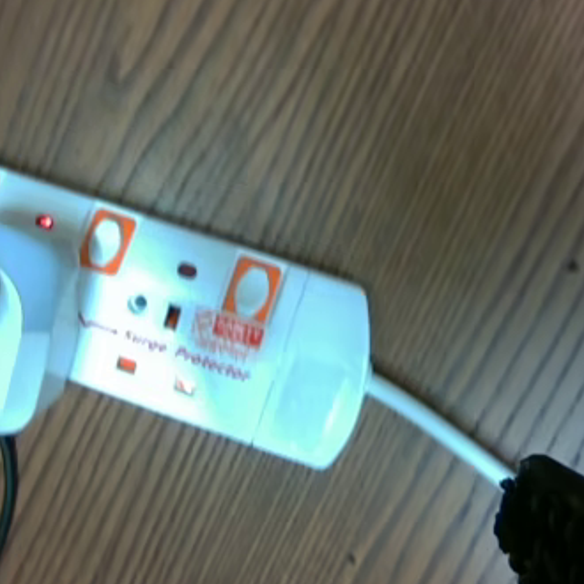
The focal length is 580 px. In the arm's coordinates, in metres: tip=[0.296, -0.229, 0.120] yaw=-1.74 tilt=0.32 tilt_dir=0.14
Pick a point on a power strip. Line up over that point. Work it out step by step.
Power strip: at (206, 330)
Spot straight below the gripper: (274, 338)
Offset right in the picture ≈ -0.024 m
Offset up in the picture ≈ 0.002 m
Picture right, in the arm's axes = (cos(yaw), sin(yaw)) = (cos(-1.74), sin(-1.74)) = (-0.168, -0.986)
Picture up, in the arm's axes = (-sin(yaw), cos(yaw)) = (0.986, -0.168)
Move = offset right · picture right + offset up · picture up = -0.024 · (-0.168, -0.986) + 0.002 · (0.986, -0.168) = (0.006, 0.023) m
New position = tip + move = (0.296, -0.229) + (0.006, 0.023) = (0.302, -0.206) m
Length of the move = √(0.006² + 0.023²) = 0.024 m
Lined up before moving (within 0.02 m)? 0.024 ≥ 0.02, so no
